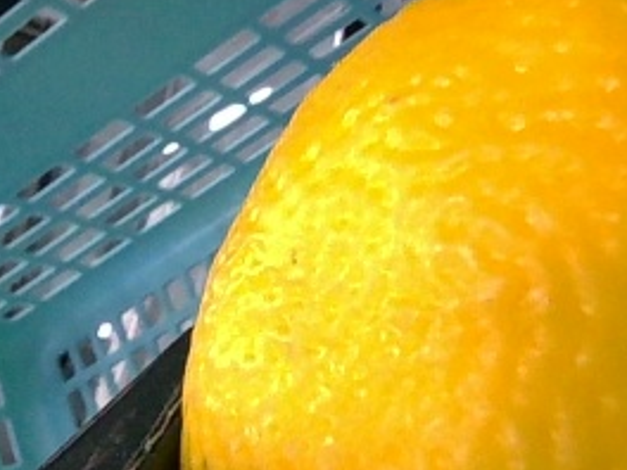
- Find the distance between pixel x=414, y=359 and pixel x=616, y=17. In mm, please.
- 29mm
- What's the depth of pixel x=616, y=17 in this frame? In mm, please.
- 67mm
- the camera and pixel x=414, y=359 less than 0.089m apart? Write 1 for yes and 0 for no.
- 1
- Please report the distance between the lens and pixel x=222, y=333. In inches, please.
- 3.1in
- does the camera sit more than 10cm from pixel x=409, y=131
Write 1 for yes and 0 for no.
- 0
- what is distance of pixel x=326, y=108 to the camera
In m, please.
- 0.079m
